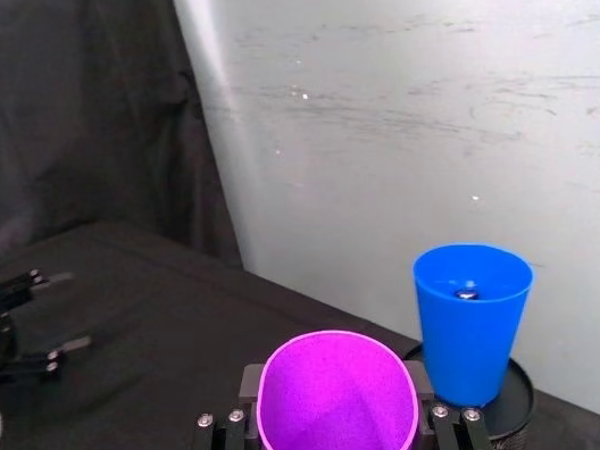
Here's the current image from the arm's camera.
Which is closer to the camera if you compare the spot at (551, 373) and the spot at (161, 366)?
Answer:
The spot at (161, 366)
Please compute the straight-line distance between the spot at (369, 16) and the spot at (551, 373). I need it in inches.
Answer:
24.5 inches
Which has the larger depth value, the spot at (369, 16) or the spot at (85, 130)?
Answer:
The spot at (85, 130)
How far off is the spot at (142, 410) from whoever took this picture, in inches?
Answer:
16.0 inches
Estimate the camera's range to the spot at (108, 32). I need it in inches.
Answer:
30.0 inches
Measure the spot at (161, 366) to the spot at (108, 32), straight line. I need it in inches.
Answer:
23.2 inches
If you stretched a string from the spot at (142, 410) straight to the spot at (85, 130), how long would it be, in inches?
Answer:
21.5 inches
